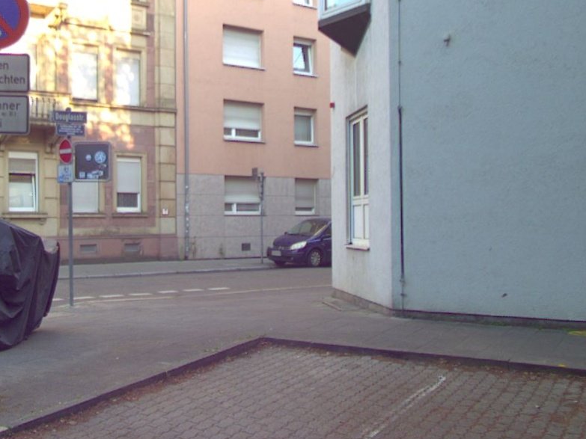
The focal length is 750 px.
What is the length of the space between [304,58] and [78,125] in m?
20.4

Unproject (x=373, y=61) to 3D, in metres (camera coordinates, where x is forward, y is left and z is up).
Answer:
(11.28, -1.14, 2.23)

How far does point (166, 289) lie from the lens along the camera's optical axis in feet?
56.1

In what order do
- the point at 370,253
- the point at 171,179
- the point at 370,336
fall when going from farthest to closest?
the point at 171,179
the point at 370,253
the point at 370,336

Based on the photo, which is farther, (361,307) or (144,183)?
(144,183)

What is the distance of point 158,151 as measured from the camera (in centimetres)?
2532

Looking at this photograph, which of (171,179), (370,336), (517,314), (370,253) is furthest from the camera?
(171,179)

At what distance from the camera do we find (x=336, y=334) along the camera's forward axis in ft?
29.4

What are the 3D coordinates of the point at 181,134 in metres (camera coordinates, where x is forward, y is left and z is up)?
(25.89, 3.89, 2.87)

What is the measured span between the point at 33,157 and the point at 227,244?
323 inches

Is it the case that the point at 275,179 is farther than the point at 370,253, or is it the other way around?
the point at 275,179

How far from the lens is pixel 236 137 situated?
28196 millimetres

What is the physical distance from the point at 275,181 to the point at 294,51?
631 centimetres

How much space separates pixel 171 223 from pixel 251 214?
393 cm

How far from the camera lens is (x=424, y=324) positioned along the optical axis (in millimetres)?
10024

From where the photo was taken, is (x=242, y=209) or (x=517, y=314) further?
(x=242, y=209)

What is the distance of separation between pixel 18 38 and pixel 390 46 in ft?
19.8

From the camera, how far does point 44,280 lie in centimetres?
904

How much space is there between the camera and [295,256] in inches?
972

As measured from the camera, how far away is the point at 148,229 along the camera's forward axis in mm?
25048

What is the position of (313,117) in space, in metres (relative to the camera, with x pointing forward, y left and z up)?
(30.69, -0.74, 4.01)

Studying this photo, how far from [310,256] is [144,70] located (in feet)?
27.1

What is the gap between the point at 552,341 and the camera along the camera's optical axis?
8897mm
